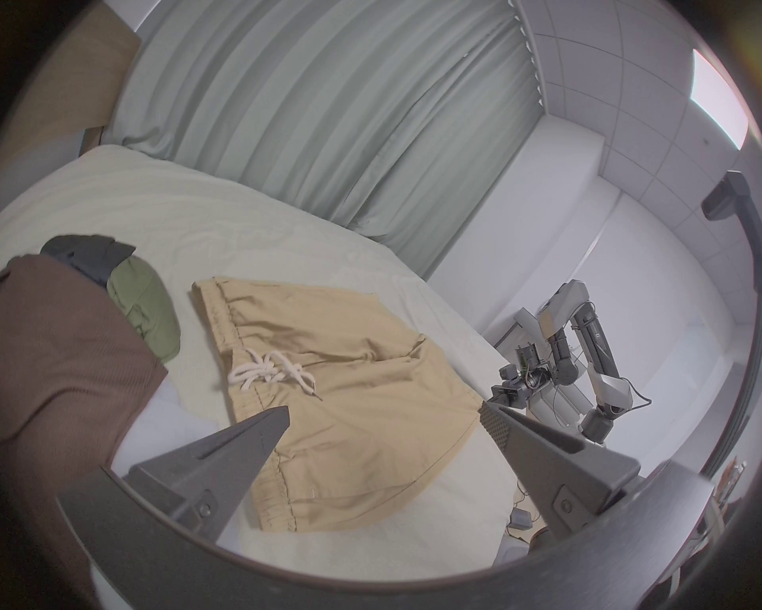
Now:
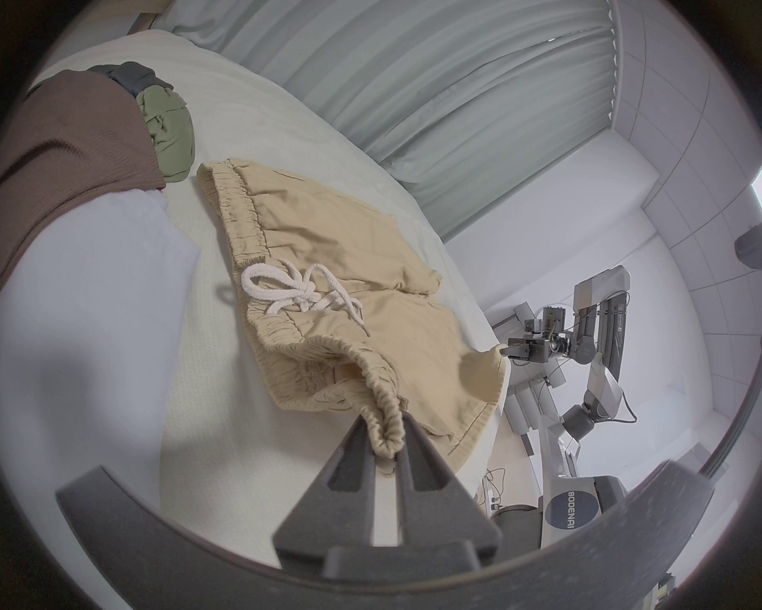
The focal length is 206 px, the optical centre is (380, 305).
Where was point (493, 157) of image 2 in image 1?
[448, 186]
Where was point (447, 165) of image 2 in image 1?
[409, 208]
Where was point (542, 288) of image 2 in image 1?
[534, 287]
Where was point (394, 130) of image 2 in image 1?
[351, 193]
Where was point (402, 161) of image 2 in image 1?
[366, 218]
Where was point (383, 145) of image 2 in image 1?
[345, 209]
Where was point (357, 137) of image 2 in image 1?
[320, 209]
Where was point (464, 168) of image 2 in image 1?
[425, 205]
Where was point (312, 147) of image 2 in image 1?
[279, 251]
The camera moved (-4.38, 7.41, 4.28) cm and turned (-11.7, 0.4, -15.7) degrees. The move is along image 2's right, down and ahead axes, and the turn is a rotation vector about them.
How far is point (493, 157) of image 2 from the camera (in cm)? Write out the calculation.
In image 1: (448, 186)
Lens distortion: too large to triangulate
Depth ≈ 134.9 cm
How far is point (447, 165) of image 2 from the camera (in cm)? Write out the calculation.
In image 1: (409, 208)
Lens distortion: too large to triangulate
Depth ≈ 135.3 cm
